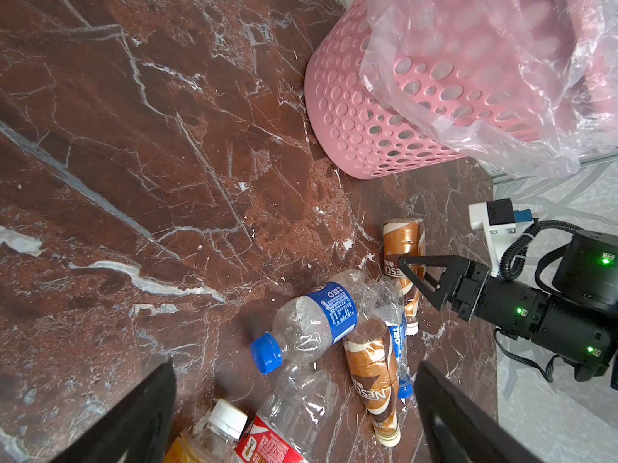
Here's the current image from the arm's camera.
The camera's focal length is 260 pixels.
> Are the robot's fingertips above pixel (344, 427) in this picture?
Yes.
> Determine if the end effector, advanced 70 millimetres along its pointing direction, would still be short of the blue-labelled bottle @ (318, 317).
yes
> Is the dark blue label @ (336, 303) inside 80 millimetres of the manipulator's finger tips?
no
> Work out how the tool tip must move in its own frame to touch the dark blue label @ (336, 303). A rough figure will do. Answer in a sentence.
Using the gripper's own axes, the move from the fingertips to the dark blue label @ (336, 303) is 47 millimetres to the right, 100 millimetres down and 153 millimetres forward.
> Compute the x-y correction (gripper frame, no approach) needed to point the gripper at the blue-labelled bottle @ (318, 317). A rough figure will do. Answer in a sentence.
To line the gripper up with the blue-labelled bottle @ (318, 317) in its own frame, it should move 25 millimetres to the right and 99 millimetres down.
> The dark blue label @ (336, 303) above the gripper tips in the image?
Yes.
